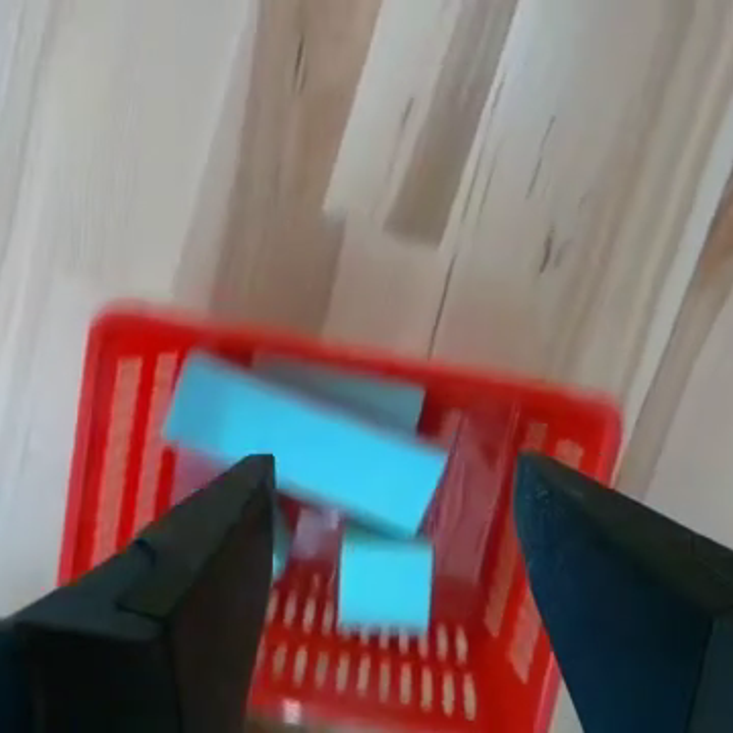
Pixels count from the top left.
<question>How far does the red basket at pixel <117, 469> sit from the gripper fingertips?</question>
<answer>About 13.0 cm.</answer>
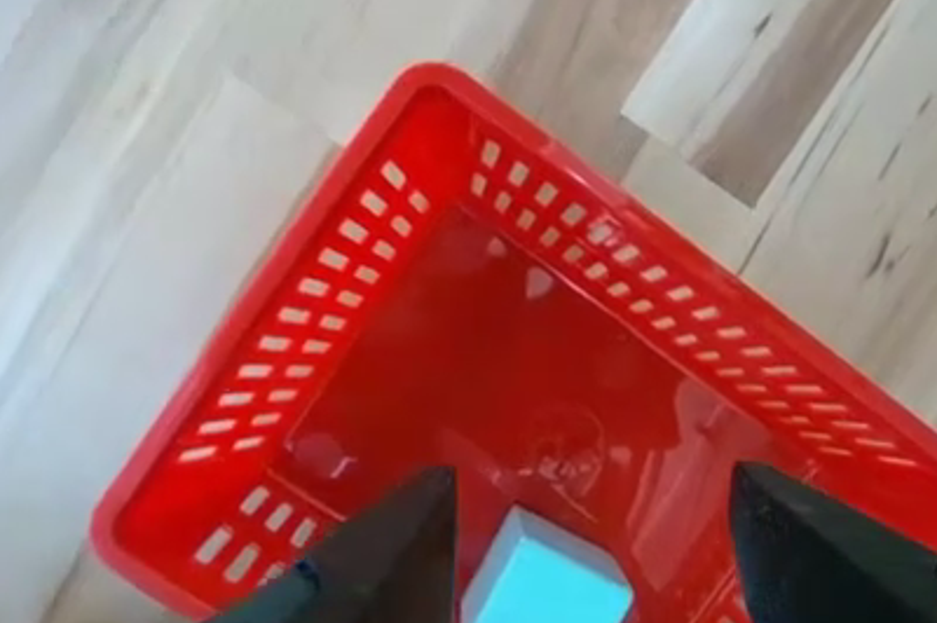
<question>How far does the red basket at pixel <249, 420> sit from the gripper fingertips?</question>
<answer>About 9.5 cm.</answer>
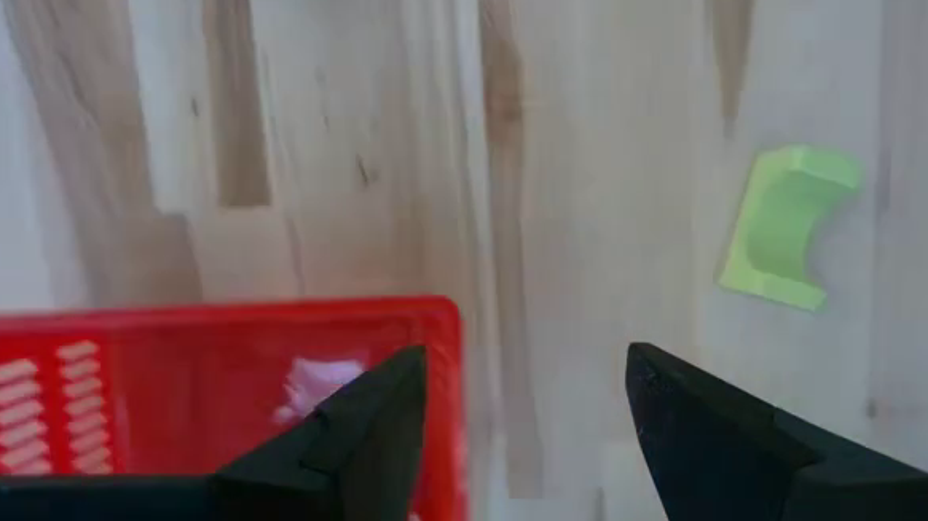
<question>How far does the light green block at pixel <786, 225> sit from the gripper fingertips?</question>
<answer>About 17.6 cm.</answer>
